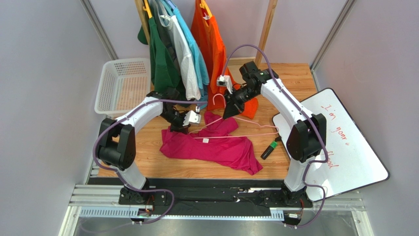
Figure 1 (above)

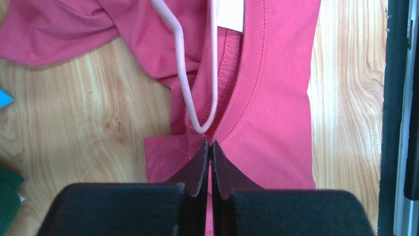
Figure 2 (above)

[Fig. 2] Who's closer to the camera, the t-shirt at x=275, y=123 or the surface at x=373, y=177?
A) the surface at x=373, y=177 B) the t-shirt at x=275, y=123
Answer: B
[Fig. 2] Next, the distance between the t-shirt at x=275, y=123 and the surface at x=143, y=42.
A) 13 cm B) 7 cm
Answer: A
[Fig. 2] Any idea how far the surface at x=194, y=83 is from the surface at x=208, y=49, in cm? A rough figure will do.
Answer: 3 cm.
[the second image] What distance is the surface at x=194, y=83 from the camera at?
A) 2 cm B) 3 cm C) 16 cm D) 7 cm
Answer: C
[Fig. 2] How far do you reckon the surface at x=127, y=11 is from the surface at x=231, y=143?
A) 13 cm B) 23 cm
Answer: A
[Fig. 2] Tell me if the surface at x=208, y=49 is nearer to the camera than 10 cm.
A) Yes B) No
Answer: B
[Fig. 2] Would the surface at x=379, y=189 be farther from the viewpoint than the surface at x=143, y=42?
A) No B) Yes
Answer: B
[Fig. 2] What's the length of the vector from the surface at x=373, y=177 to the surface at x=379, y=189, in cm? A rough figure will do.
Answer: 2 cm.
